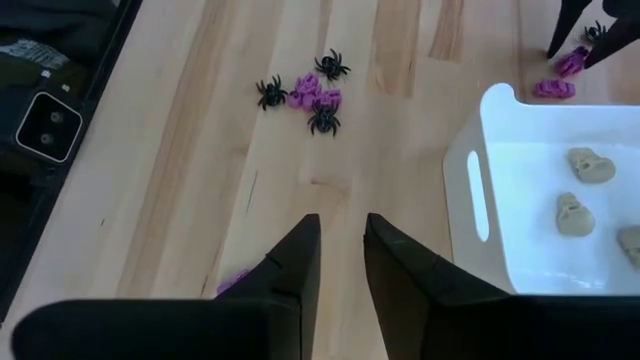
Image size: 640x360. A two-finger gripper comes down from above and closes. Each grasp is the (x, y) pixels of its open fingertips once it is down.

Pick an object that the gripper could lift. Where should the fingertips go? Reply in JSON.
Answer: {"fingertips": [[548, 77], [555, 109]]}

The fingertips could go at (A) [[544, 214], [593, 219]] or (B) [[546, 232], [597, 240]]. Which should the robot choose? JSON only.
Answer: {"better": "A", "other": "slips"}

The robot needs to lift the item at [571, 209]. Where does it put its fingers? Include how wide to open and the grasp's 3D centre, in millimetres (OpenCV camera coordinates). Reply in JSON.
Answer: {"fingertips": [[536, 213], [591, 203]], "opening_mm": 47, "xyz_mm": [193, 24, 253]}

